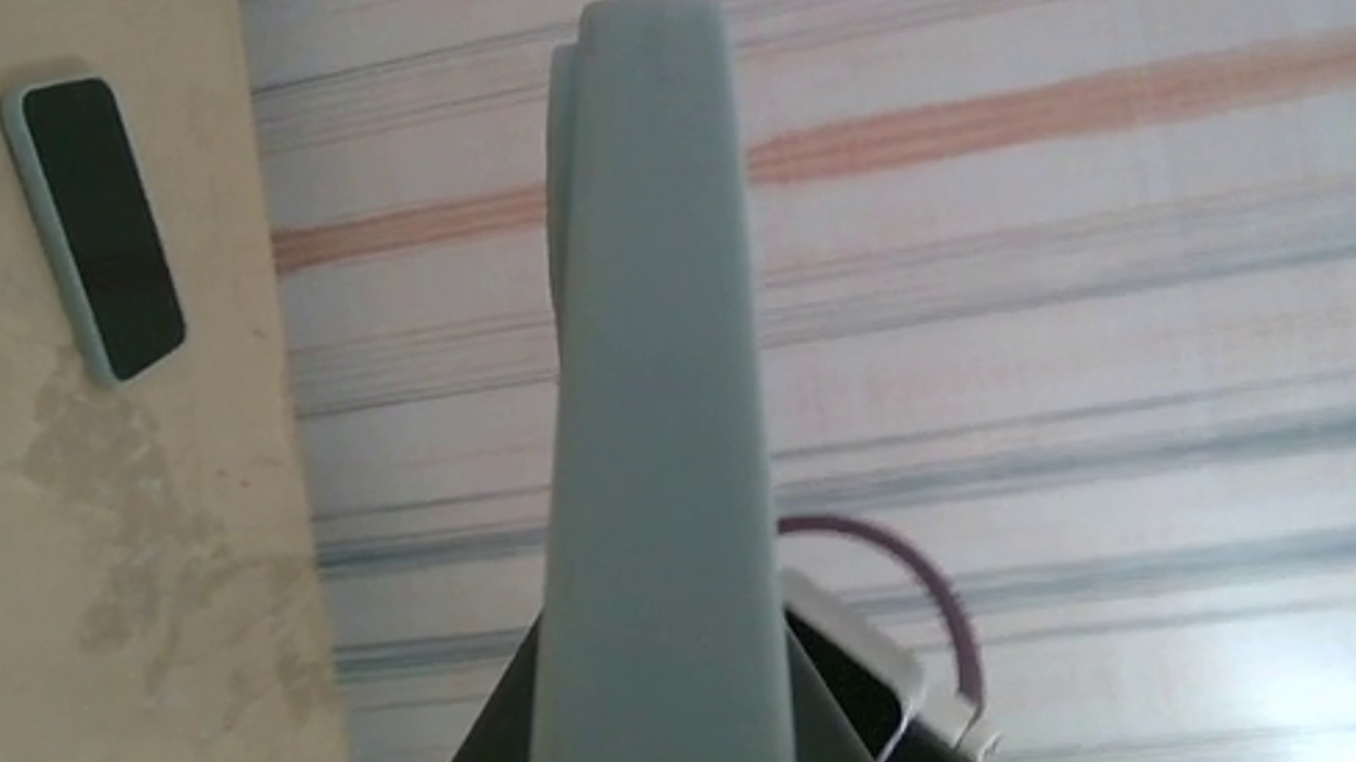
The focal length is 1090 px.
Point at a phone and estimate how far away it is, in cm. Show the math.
Location: (67, 126)
Edge pixels: (50, 84), (146, 370)
Apparent size = √((146 − 50)² + (370 − 84)²) = 302 px
True size ≈ 14.7 cm
Depth = focal length × true size / apparent size = 1090 × 14.7 / 302 = 53.1 cm
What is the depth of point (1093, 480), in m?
0.69
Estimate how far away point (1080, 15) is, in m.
0.69
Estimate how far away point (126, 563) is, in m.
0.52
